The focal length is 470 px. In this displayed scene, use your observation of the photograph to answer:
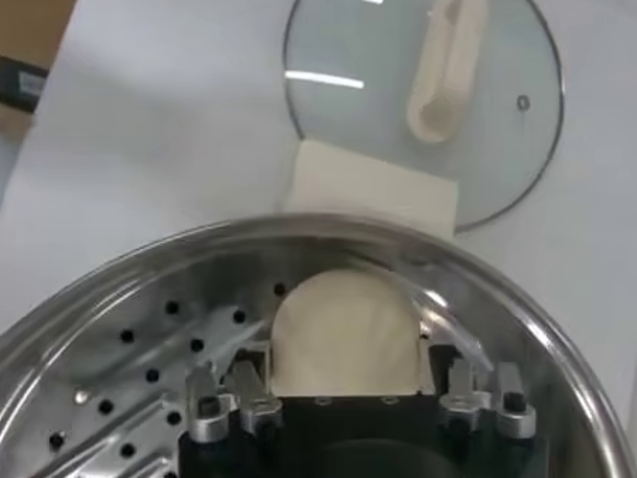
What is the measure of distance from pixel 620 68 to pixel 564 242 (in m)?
0.202

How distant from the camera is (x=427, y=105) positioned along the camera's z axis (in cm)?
38.1

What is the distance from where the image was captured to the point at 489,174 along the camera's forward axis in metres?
0.440

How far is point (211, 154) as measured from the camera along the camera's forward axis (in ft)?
1.295

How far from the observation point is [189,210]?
386mm

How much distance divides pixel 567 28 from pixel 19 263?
555 mm

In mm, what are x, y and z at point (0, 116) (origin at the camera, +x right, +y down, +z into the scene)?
(-682, -262, 1003)

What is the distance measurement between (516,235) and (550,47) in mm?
201

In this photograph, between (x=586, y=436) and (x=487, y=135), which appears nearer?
(x=586, y=436)

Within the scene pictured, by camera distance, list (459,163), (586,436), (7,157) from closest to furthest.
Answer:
(586,436), (459,163), (7,157)

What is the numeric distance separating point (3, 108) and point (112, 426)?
102.1 centimetres

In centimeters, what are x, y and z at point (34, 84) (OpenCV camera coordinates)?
(-61.6, -33.5, 101.5)

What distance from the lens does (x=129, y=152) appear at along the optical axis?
383 mm

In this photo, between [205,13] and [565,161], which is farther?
[565,161]

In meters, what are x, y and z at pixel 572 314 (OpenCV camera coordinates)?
(0.245, 0.073, 0.442)

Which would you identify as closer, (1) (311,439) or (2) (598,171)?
(1) (311,439)

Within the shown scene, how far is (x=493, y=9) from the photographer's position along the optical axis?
46.4 centimetres

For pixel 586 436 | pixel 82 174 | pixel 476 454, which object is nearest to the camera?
pixel 476 454

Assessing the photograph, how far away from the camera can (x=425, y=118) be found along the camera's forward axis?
15.25 inches

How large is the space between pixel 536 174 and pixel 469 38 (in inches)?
6.01

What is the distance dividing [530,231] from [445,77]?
6.86 inches

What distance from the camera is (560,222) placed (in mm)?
450

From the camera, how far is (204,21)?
409 mm
